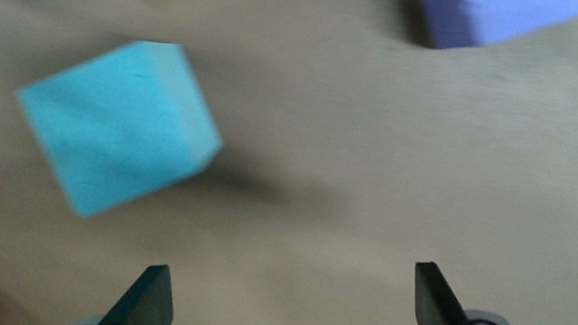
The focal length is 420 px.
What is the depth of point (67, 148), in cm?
18.0
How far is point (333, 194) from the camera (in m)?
0.249
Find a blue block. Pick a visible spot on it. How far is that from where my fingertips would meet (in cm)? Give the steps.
Where the fingertips would meet: pixel (294, 268), depth ≈ 16.4 cm
Blue block: pixel (122, 123), depth ≈ 17.9 cm
Ahead = object depth - fingertip depth = 17.9 - 16.4 = 1.5 cm
Right of the fingertips ≈ -7.6 cm
Down from the fingertips ≈ -5.7 cm
Distance = sqrt(ahead^2 + right^2 + down^2) = sqrt(1.5^2 + (-7.6)^2 + (-5.7)^2) = 9.6 cm
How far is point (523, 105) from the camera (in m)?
0.246
